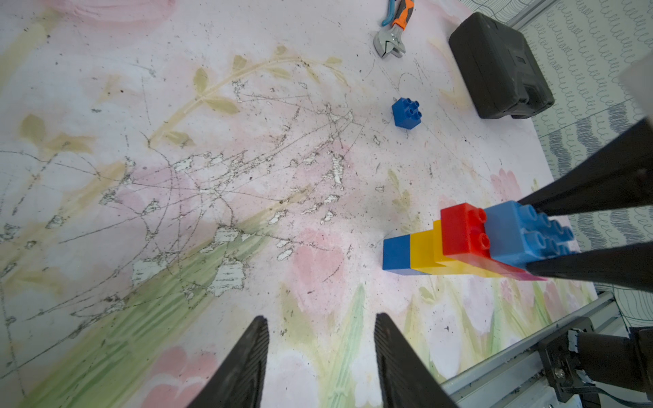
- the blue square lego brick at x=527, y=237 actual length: 1.8 in
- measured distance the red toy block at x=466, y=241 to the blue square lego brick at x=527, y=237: 1.3 in
